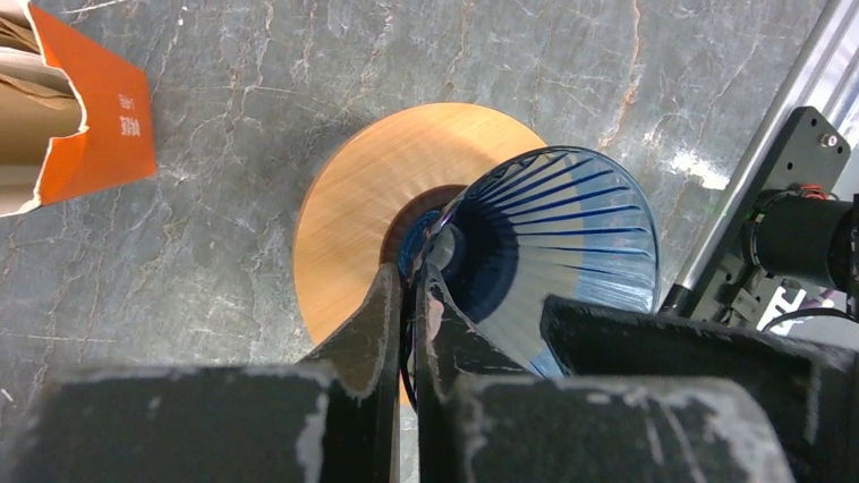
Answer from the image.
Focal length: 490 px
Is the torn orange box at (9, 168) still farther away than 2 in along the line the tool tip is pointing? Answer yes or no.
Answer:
no
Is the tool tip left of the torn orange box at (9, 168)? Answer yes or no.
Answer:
no
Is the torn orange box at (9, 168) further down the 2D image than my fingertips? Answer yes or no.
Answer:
no
